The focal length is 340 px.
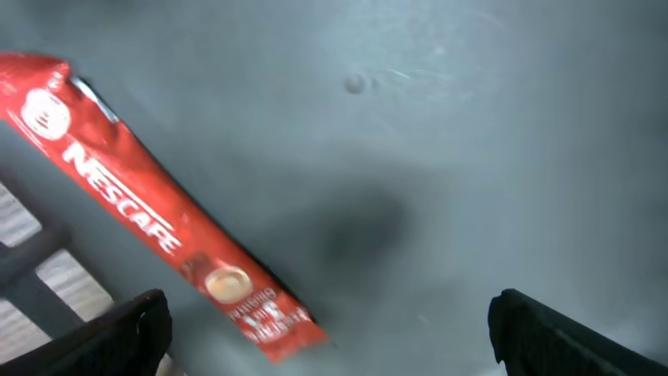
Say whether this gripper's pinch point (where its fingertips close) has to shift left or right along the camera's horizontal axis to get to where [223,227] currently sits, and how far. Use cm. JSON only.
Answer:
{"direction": "left", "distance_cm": 4.3}

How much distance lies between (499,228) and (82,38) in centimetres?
16.5

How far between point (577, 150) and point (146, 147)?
0.527 feet

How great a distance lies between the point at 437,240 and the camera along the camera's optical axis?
0.141 metres

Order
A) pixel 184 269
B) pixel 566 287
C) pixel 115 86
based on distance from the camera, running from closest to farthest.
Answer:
pixel 115 86
pixel 184 269
pixel 566 287

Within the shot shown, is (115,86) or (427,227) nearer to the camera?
(115,86)

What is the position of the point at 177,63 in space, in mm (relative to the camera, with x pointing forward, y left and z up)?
(110, 51, 41)

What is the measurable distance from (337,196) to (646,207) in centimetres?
12.8

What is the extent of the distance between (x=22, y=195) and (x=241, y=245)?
0.079 metres

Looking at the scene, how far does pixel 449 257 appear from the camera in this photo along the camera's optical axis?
0.145 m

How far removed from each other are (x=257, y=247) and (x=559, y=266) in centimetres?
13.2

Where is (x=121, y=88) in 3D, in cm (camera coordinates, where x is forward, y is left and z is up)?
(11.2, 7.1, 3.4)

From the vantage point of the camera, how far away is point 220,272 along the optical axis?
0.437 ft

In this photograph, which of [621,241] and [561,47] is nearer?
[561,47]

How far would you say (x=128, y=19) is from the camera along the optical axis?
0.105 metres

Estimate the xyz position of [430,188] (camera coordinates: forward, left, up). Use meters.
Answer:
(0.132, -0.037, 0.000)

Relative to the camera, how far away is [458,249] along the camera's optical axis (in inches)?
5.64

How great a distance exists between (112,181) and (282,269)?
0.233 feet

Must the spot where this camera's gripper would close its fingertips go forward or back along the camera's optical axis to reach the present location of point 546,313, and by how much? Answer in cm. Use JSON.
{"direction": "back", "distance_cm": 1.9}

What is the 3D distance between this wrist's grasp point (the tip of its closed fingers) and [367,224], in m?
0.048

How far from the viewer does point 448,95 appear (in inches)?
4.69

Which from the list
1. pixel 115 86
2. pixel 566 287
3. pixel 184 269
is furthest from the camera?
pixel 566 287

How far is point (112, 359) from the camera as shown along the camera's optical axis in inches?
2.91

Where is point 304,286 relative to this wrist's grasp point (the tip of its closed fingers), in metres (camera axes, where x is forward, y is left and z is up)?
(0.052, 0.012, -0.009)

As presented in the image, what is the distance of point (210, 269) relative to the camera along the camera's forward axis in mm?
132

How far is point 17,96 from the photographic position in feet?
0.330
